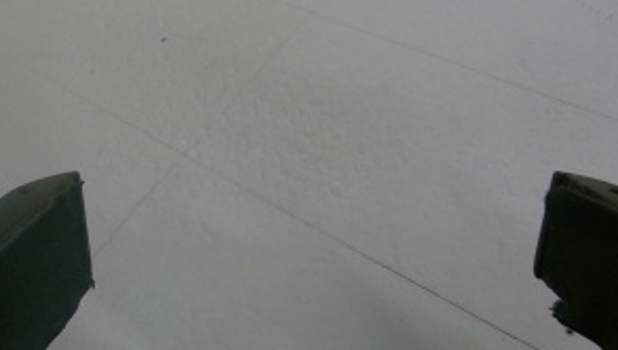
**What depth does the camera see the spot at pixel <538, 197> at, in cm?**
16.3 cm.

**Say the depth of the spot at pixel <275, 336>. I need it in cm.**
14.0 cm.

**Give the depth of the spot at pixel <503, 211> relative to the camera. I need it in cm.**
16.1 cm.

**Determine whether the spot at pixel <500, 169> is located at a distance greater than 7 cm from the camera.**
Yes.

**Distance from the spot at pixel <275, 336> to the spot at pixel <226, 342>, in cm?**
1.5 cm.

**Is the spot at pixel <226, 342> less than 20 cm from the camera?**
Yes.

